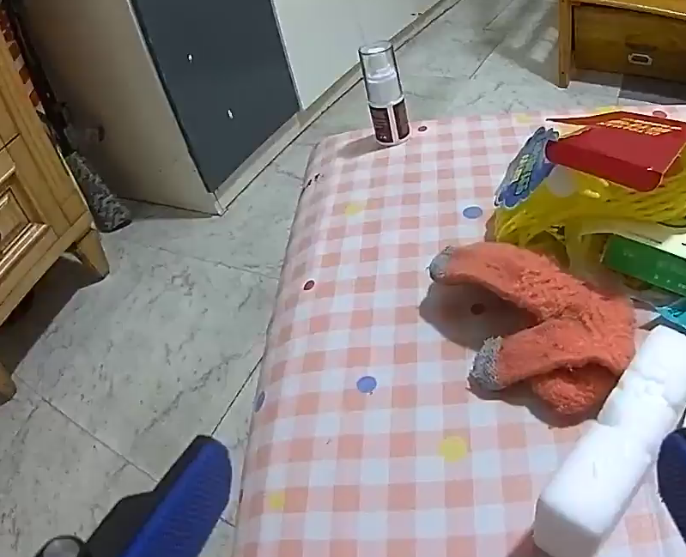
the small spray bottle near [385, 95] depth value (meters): 0.458
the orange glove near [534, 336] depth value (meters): 0.265
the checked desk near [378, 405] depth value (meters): 0.297
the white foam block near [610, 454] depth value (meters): 0.173
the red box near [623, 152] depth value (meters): 0.245
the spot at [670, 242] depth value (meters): 0.272
